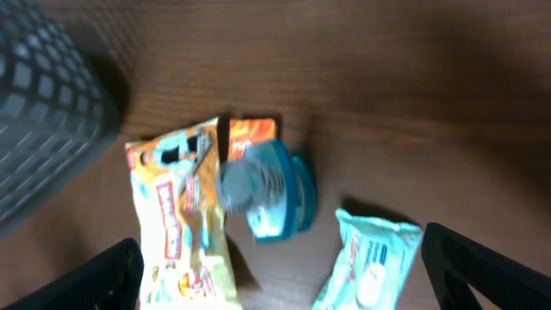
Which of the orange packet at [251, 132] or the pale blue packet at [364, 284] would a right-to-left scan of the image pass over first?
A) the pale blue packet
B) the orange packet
A) the pale blue packet
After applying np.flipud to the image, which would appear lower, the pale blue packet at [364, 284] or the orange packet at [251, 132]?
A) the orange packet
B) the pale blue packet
A) the orange packet
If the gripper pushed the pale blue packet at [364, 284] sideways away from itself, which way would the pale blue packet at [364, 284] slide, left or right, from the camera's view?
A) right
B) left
A) right
